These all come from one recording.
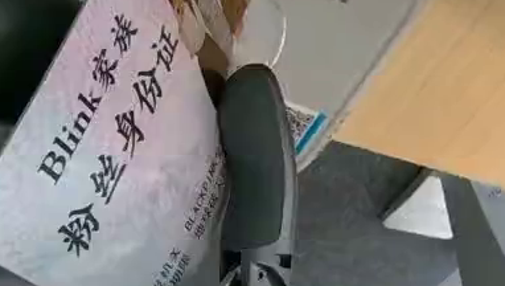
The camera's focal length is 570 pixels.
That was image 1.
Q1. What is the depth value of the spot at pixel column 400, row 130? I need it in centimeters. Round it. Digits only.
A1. 25

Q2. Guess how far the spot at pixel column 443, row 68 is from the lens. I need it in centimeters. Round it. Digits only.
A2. 23

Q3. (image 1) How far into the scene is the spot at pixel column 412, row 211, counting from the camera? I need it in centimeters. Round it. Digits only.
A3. 145

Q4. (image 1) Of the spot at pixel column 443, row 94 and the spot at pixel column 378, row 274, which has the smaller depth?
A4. spot at pixel column 443, row 94

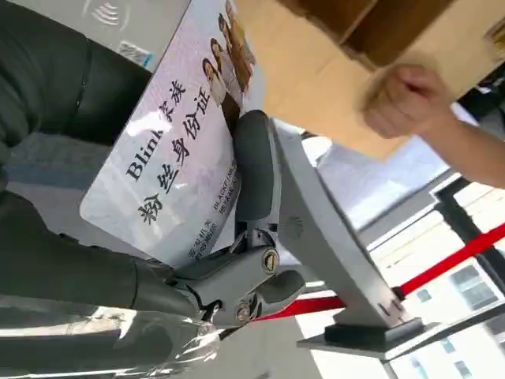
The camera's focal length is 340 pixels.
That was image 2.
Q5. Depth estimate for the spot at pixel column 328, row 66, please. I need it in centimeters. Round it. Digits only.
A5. 39

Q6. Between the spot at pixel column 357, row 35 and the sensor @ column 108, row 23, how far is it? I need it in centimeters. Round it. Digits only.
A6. 17

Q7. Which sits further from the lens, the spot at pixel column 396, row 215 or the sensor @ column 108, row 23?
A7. spot at pixel column 396, row 215

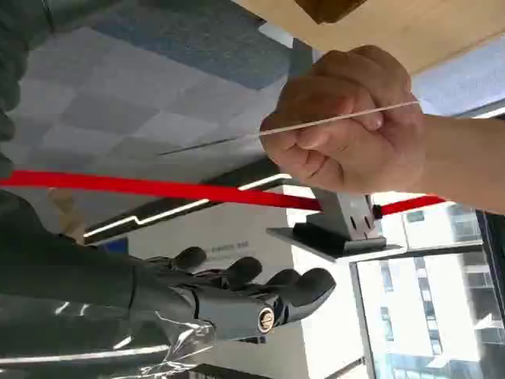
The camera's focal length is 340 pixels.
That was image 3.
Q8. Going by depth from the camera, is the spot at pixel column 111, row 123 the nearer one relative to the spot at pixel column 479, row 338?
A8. yes

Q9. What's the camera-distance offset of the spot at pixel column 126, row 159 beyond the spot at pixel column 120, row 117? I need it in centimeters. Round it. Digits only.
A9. 73

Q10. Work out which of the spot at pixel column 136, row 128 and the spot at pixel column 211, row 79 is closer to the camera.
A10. spot at pixel column 211, row 79

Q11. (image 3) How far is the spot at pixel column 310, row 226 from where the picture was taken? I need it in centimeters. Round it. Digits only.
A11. 125

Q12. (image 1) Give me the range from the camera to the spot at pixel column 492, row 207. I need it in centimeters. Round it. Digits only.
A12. 133

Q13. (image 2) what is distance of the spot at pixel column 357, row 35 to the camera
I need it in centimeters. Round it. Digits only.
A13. 22

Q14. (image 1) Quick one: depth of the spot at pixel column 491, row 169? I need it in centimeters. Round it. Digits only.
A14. 29

